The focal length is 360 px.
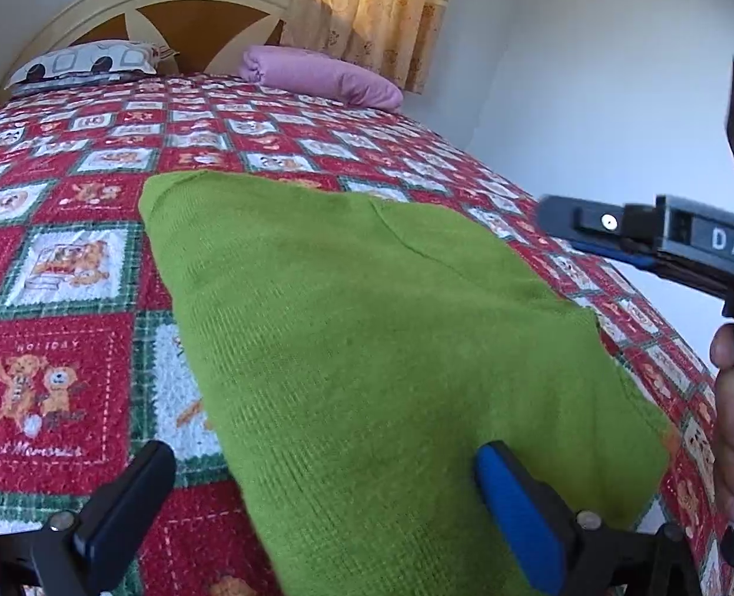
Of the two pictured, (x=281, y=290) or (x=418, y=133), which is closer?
(x=281, y=290)

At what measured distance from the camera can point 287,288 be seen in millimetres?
134

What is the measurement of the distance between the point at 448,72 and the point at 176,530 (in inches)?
88.45

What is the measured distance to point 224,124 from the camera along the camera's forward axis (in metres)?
0.503

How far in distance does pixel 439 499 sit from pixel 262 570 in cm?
6.3

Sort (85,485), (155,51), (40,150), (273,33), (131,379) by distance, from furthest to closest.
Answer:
(273,33) > (155,51) > (40,150) > (131,379) > (85,485)

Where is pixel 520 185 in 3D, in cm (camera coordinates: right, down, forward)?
(86.2, -63.8, 181.9)

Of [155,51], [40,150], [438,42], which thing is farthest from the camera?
[438,42]

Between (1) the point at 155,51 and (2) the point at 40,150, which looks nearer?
(2) the point at 40,150

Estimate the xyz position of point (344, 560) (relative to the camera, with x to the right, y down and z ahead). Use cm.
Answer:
(-0.4, 6.6, 7.3)

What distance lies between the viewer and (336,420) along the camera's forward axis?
0.100 metres

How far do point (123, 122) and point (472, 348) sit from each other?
61.7cm

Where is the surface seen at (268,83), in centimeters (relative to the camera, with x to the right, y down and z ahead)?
(-28.7, -69.9, 97.5)

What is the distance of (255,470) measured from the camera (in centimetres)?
8.9

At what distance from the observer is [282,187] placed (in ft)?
0.751

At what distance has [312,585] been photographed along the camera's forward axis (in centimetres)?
7.0

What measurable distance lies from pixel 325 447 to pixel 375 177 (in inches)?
15.35

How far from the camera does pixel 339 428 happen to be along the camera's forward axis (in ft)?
0.321

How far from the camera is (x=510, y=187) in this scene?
0.776 m

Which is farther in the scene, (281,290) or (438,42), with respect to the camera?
(438,42)

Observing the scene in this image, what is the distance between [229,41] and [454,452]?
5.600 feet

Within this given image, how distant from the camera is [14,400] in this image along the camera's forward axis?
9.3cm

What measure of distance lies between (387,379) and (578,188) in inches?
72.07
